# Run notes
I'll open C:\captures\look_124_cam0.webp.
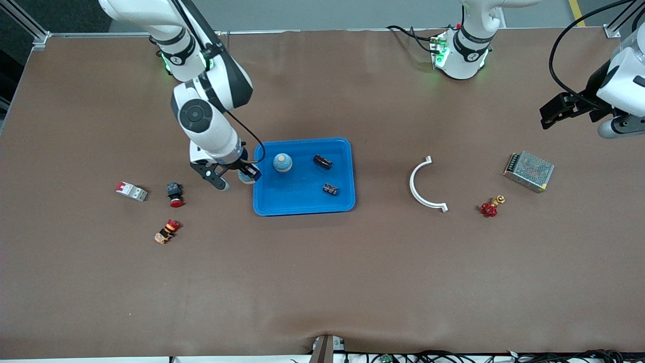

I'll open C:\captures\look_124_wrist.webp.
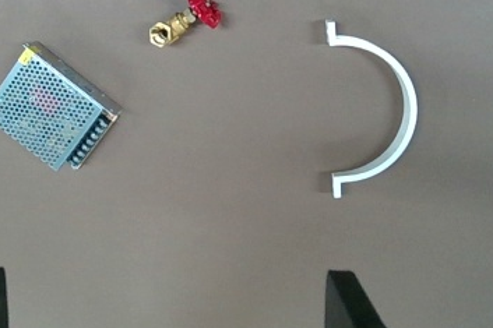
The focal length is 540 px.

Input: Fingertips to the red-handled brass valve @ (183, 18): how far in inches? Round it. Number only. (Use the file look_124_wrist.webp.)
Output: 17
